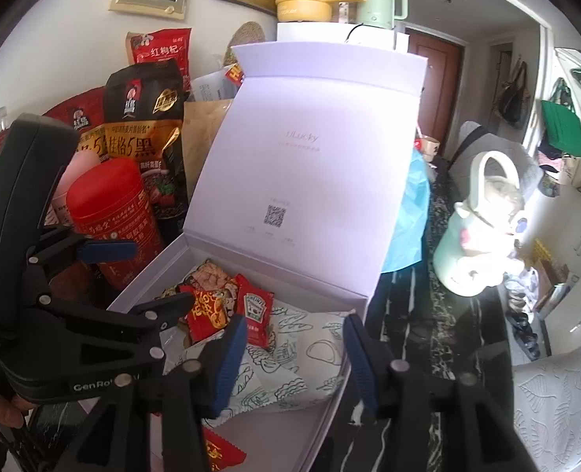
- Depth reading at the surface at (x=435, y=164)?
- ~68.5 cm.
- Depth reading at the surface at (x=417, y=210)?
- ~24.6 cm.
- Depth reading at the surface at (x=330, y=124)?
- ~23.1 cm.
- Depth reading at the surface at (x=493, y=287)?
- ~28.4 cm.
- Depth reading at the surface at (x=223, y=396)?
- ~6.6 cm.
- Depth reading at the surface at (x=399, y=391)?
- ~5.6 cm.
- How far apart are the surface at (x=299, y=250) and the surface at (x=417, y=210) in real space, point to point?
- ~14.2 cm.
